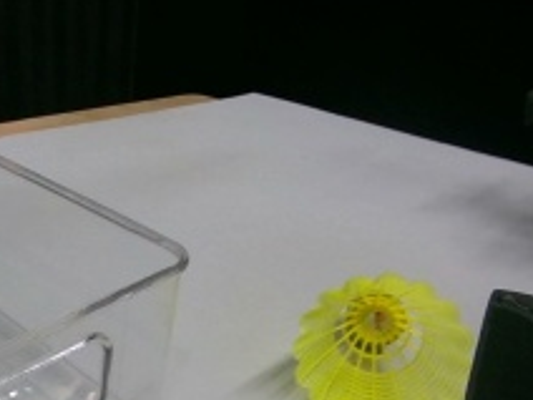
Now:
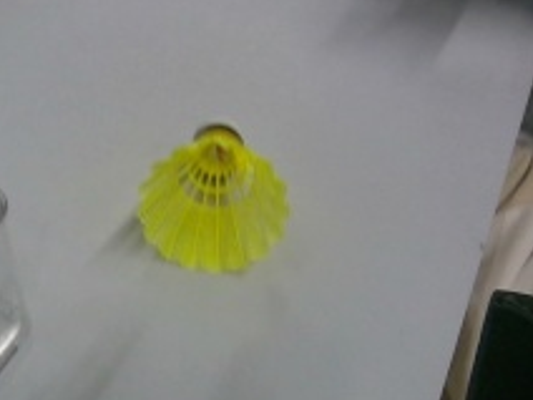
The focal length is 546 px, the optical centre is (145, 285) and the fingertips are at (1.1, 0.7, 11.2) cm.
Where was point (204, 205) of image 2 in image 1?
[359, 367]
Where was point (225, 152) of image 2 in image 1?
[384, 318]
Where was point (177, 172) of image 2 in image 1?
[332, 325]
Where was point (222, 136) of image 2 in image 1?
[382, 302]
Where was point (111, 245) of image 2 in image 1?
[252, 386]
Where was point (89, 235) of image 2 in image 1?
[229, 373]
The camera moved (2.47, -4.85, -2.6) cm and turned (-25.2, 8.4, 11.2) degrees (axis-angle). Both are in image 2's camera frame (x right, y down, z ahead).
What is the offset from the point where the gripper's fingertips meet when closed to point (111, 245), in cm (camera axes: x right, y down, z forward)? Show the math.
In image 1: (252, 386)
Lens distortion: small
Without the rotation = (252, 386) rotated by (25.2, -8.4, -11.2) degrees = (165, 128)
Disparity in y = 128 - 245 = -117 px
Pixels from centre = 128 - 285 = -157 px
Depth = (focal length × move down - pixels from centre × move ahead) / disparity = (546 × (-4.85) - (-157) × (-2.6)) / (-117) = (-2648.1 - 408.2) / (-117) = -3056.3 / (-117) = 26.1 cm
Right of the camera = (x - centre x) × depth / focal length = (111 - 145) × 26.1 / 546 = -1.6 cm
Down from the camera = (y - centre y) × depth / focal length = (245 - 285) × 26.1 / 546 = -1.9 cm
From the fingertips = (right, down, depth) - fingertips = (-1.6, -1.9, 26.1) - (1.1, 0.7, 11.2) = (-2.7, -2.6, 14.9) cm
Would closing now pinch that exact spot? no
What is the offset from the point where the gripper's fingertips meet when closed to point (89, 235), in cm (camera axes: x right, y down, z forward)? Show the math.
In image 1: (229, 373)
Lens distortion: small
Without the rotation = (229, 373) rotated by (25.2, -8.4, -11.2) degrees = (140, 119)
Disparity in y = 119 - 235 = -116 px
Pixels from centre = 119 - 285 = -166 px
Depth = (focal length × move down - pixels from centre × move ahead) / disparity = (546 × (-4.85) - (-166) × (-2.6)) / (-116) = (-2648.1 - 431.6) / (-116) = -3079.7 / (-116) = 26.5 cm
Right of the camera = (x - centre x) × depth / focal length = (89 - 145) × 26.5 / 546 = -2.7 cm
Down from the camera = (y - centre y) × depth / focal length = (235 - 285) × 26.5 / 546 = -2.4 cm
From the fingertips = (right, down, depth) - fingertips = (-2.7, -2.4, 26.5) - (1.1, 0.7, 11.2) = (-3.8, -3.1, 15.3) cm
Would closing now pinch that exact spot? no
